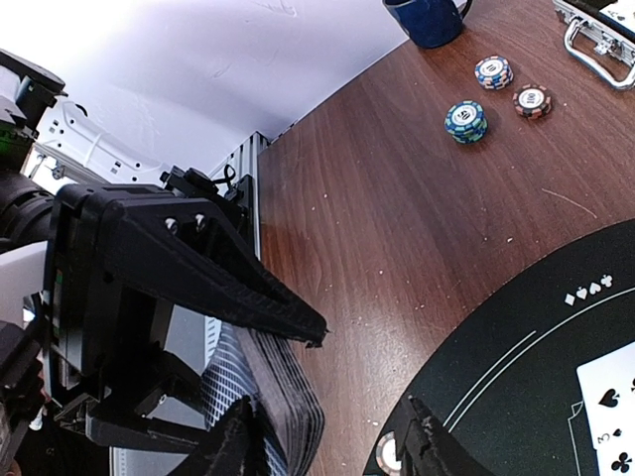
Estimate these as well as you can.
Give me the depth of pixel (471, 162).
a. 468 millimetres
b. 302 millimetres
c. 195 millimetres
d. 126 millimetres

b. 302 millimetres

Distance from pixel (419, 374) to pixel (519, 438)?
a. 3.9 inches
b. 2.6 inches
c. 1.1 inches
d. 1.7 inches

a. 3.9 inches

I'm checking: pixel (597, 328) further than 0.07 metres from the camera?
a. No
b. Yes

b. Yes

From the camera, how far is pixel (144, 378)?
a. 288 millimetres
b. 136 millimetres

b. 136 millimetres

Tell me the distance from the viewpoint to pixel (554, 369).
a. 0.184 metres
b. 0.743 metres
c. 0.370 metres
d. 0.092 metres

a. 0.184 metres

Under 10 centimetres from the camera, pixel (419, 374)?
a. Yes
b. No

b. No

